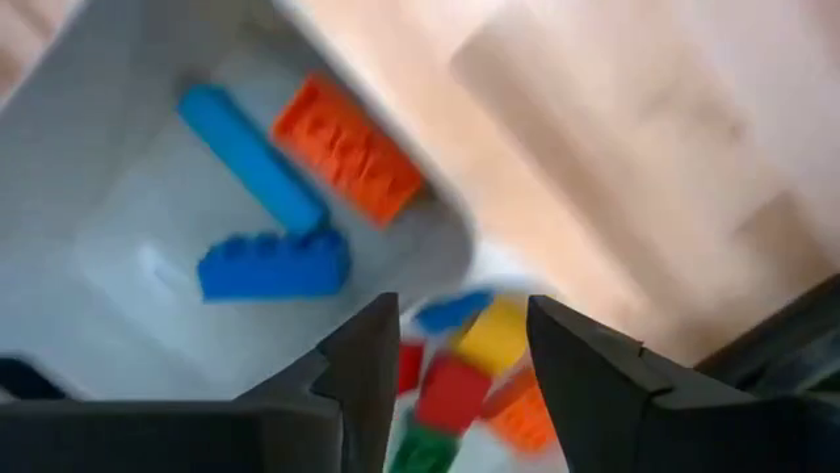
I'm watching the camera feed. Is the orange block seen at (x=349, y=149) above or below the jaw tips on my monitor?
Above

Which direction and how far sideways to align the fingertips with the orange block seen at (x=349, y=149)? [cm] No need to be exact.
left by 4

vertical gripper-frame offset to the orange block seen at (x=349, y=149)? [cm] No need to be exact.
up by 3

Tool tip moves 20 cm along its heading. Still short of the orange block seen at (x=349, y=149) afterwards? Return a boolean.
False

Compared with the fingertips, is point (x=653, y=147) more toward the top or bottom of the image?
Top

